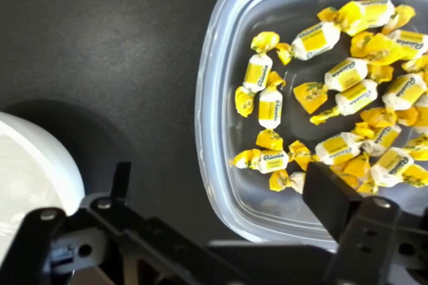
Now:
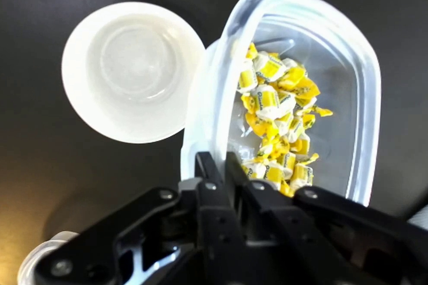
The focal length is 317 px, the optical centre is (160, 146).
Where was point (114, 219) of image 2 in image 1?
on the gripper
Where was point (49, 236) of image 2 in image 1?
out of view
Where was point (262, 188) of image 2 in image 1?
on the gripper
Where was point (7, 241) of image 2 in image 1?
out of view
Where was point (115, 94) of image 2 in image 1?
out of view
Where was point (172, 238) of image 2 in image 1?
on the gripper
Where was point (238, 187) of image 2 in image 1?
on the gripper
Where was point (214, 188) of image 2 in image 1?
on the gripper
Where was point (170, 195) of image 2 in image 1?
on the gripper
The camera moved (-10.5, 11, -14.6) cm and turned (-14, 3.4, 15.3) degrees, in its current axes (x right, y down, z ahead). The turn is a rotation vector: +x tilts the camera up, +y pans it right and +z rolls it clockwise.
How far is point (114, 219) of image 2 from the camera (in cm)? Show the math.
Match in image 1: it moves with the camera, so can't triangulate
Estimated depth ≈ 10.7 cm
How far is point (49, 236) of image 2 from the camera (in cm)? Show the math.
Match in image 1: out of view, so can't triangulate
Estimated depth ≈ 58.0 cm
